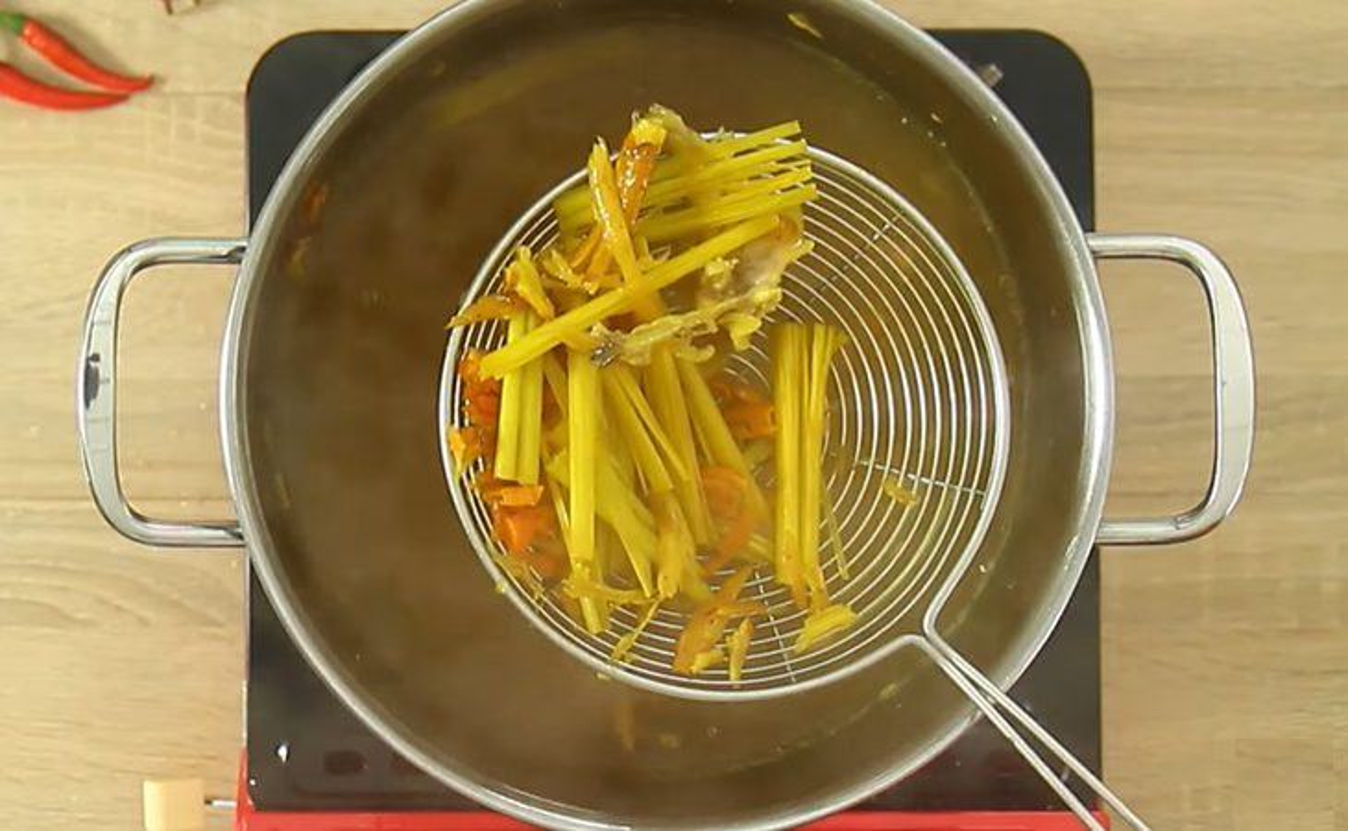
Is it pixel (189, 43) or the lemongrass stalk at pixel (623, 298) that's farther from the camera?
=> pixel (189, 43)
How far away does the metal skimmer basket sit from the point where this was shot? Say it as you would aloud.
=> seventy-three centimetres
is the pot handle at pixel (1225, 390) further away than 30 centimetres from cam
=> yes
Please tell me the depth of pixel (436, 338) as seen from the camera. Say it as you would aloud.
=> seventy-one centimetres
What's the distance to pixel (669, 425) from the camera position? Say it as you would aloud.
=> sixty-six centimetres
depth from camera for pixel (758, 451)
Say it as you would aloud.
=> sixty-nine centimetres
